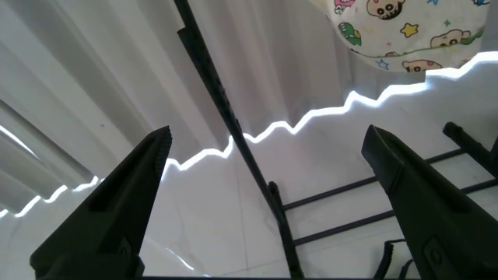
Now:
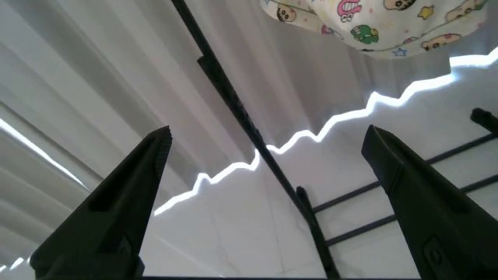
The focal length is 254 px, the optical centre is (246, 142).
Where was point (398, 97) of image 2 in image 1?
[376, 99]
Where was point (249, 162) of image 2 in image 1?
[221, 150]
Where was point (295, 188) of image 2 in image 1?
[267, 183]
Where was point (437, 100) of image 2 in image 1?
[413, 108]
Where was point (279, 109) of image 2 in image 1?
[258, 98]
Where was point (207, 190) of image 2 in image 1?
[174, 177]
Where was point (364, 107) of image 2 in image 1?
[342, 105]
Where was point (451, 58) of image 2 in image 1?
[427, 70]
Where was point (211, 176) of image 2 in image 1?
[180, 162]
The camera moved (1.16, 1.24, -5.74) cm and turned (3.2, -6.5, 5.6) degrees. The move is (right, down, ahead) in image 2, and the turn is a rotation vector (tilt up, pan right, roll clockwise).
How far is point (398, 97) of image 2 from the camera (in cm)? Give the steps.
Match in image 1: (376, 99)
Lens distortion: small
Without the rotation = (376, 99) rotated by (-3.2, 6.5, -5.6) degrees = (409, 96)
Shift in x = 409 - 398 = 11 px
Pixels from centre = 409 - 246 = 163 px
Depth = (focal length * move right - pixels from centre * move ahead) / shift = (254 * 1.16 - 163 * (-5.74)) / 11 = (294.64 - (-935.62)) / 11 = 1230.26 / 11 = 111.8 cm
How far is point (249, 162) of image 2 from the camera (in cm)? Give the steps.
Match in image 1: (221, 150)
Lens distortion: small
Without the rotation = (221, 150) rotated by (-3.2, 6.5, -5.6) degrees = (251, 165)
Shift in y = 165 - 162 = 3 px, too small to triangulate
Depth: about 125.2 cm
